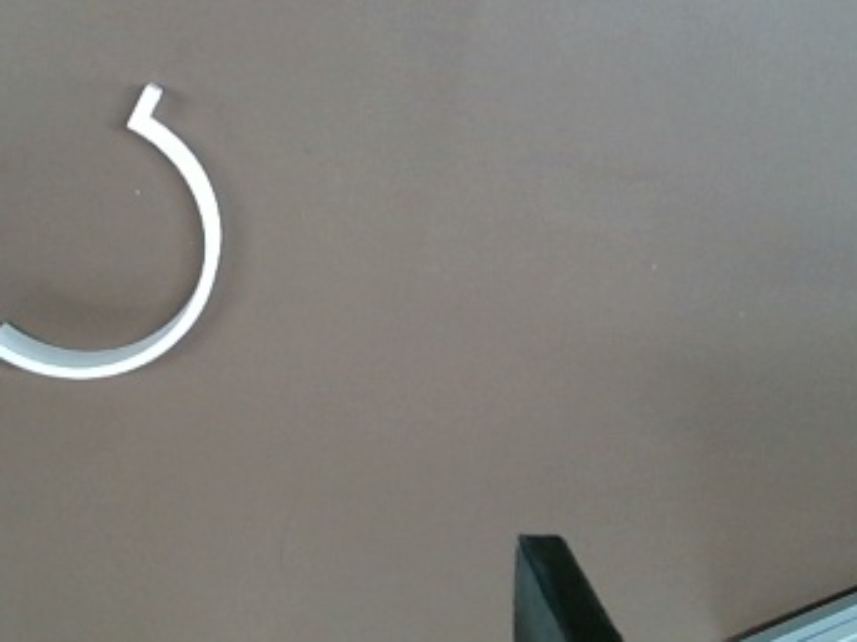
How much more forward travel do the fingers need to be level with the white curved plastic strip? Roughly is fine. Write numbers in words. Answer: three hundred ninety-three millimetres
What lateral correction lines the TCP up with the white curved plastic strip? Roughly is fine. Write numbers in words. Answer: left one hundred fifty-four millimetres
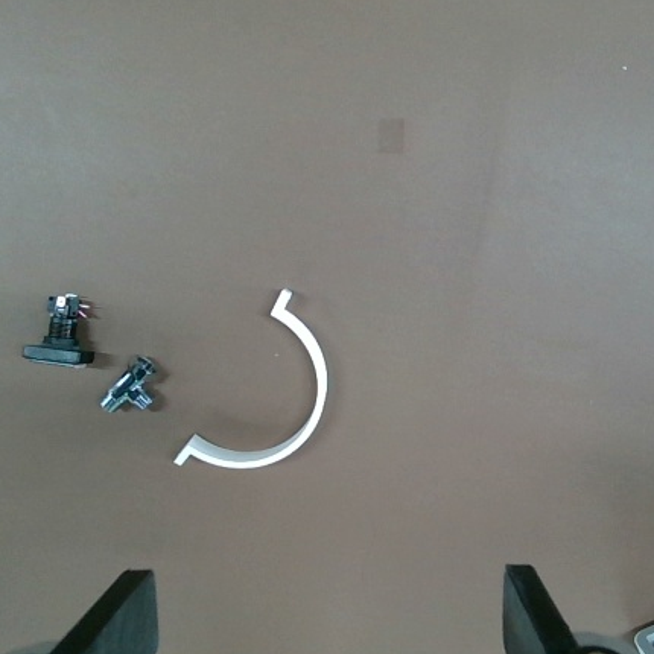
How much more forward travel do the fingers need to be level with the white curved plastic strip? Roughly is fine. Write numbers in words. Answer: three hundred ninety-two millimetres
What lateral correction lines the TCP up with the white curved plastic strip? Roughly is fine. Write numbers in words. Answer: left one hundred fifty millimetres
